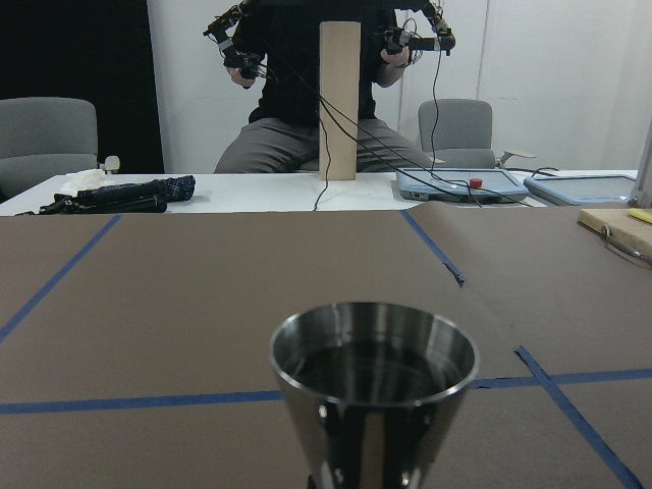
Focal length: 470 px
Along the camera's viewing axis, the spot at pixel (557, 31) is 249 cm out.
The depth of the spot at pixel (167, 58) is 227 cm.
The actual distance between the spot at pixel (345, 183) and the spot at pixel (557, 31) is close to 195 cm.
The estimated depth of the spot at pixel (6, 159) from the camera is 203 cm.
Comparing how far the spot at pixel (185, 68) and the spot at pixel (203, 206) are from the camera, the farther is the spot at pixel (185, 68).
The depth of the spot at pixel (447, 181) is 114 cm.
